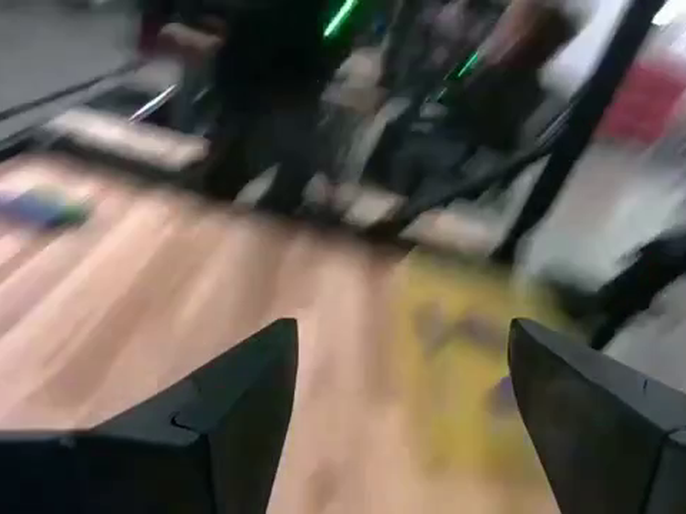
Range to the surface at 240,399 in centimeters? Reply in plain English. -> Looks like 6.8 cm.
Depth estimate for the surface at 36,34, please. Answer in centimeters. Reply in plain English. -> The camera is 378.9 cm from the surface at 36,34.
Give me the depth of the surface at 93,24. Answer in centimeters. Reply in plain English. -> It's about 447.9 cm away.
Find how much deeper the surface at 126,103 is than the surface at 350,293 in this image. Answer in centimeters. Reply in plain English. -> Just about 118.0 cm.
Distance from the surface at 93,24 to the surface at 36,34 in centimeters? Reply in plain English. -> ~81.7 cm
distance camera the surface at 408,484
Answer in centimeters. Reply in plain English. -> That's 38.9 cm.
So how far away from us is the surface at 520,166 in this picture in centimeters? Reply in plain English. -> That's 62.6 cm.
